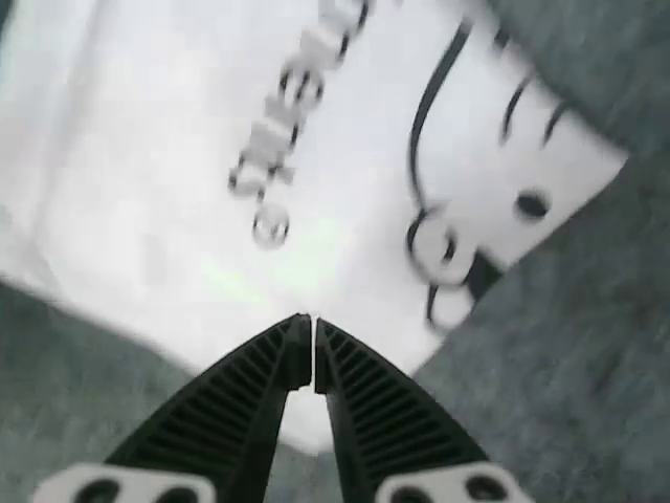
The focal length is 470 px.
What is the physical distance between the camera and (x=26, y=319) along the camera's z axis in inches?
7.45

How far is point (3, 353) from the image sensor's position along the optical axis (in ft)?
0.638

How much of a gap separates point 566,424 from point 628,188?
0.106 meters

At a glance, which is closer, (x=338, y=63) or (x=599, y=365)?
(x=338, y=63)

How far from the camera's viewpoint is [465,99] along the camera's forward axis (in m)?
0.161

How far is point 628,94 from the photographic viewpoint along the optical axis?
16.2 cm

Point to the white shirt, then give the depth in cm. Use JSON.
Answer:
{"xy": [314, 156], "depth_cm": 16.7}

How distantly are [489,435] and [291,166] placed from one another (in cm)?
14.6

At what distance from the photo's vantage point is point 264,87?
15.9cm

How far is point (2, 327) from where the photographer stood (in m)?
0.190

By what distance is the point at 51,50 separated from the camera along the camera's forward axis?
6.10 inches

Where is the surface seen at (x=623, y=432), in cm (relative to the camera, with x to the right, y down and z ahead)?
(12.4, 8.1, 21.1)

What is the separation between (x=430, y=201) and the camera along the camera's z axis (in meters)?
0.175

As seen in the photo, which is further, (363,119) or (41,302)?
(41,302)

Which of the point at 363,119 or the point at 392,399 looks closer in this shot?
the point at 392,399

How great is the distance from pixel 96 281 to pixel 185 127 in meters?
0.071

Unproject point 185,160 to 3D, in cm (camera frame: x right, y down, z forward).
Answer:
(-5.7, -3.2, 16.8)

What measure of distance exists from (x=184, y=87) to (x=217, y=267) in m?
0.066
